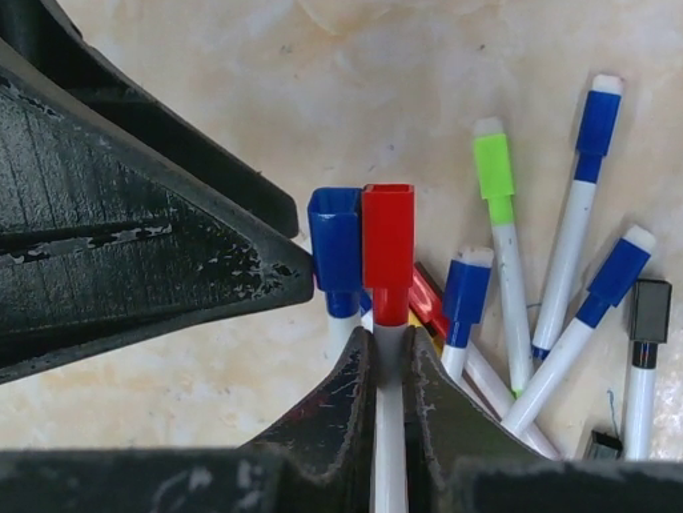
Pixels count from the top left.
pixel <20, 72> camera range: 0.112 m.
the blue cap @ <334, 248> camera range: 0.137 m.
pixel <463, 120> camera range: 0.233 m.
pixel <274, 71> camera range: 0.264 m.
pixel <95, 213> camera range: 0.125 m.
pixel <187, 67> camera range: 0.281 m.
